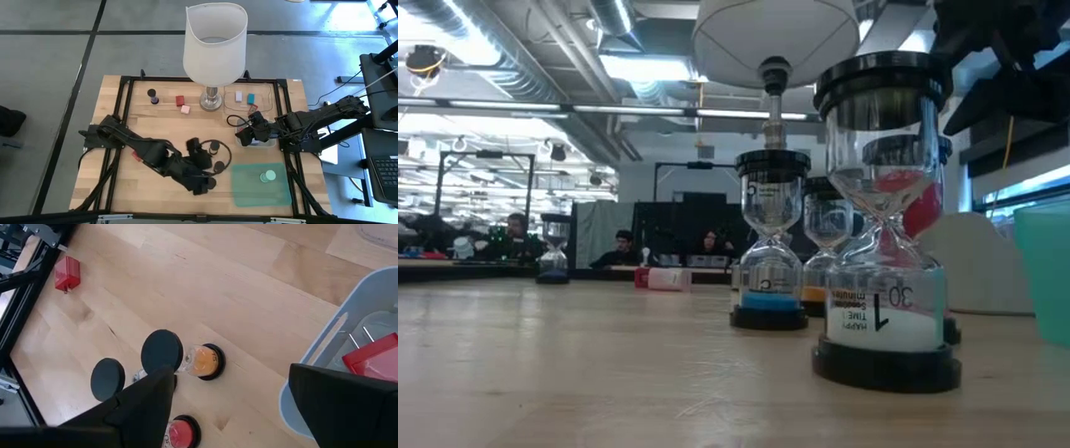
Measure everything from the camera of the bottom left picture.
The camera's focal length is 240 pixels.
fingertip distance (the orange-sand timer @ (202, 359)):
6.6 in.
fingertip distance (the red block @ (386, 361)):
6.2 in.
